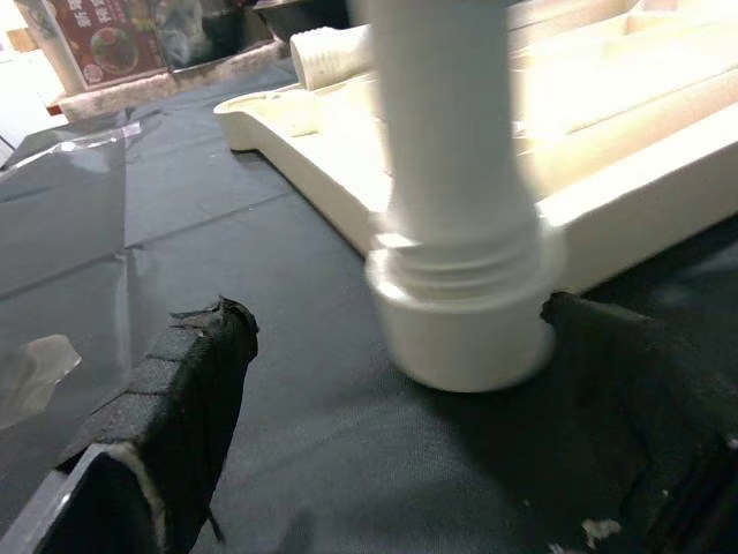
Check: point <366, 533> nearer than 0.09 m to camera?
no
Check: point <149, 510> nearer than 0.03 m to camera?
no
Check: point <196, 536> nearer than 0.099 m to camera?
yes
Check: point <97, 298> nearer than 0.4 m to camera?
yes
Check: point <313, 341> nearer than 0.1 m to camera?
no
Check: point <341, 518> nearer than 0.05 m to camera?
no
